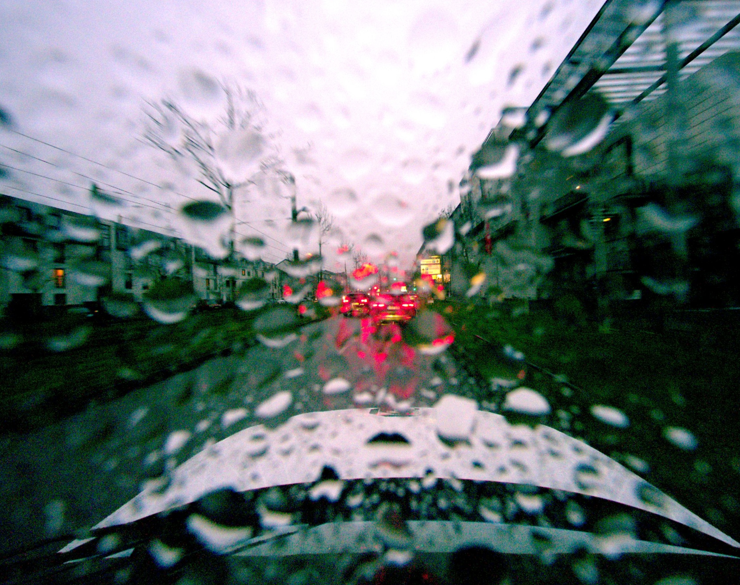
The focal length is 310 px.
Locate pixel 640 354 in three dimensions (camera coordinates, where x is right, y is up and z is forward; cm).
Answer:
(517, -117, 551)

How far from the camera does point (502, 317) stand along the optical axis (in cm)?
1406

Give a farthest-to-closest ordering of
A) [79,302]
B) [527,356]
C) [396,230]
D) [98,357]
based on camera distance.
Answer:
1. [79,302]
2. [396,230]
3. [98,357]
4. [527,356]

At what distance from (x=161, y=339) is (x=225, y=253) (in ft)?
11.3

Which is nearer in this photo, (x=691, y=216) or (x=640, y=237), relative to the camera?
(x=691, y=216)

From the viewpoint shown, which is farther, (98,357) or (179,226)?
(179,226)

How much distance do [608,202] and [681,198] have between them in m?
11.5

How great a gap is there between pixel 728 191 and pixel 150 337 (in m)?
28.9

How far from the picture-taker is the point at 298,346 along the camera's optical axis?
29.9ft

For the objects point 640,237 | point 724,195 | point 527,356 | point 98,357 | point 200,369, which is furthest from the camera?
point 640,237

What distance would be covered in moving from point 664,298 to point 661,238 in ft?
22.5

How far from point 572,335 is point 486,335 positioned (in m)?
2.31

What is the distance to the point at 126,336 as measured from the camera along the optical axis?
12269 millimetres

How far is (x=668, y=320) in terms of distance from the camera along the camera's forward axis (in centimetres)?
1036

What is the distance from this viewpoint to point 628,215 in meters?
18.0

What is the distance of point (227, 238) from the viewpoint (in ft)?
37.5

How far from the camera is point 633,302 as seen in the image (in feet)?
58.9

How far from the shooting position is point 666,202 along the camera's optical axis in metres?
17.4

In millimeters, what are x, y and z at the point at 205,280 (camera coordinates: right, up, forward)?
(-32580, 2307, 63700)

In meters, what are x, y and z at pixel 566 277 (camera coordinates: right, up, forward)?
(20.27, 1.52, 30.12)

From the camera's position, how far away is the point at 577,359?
551cm

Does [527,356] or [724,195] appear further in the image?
[724,195]

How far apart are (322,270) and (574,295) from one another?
18707 mm
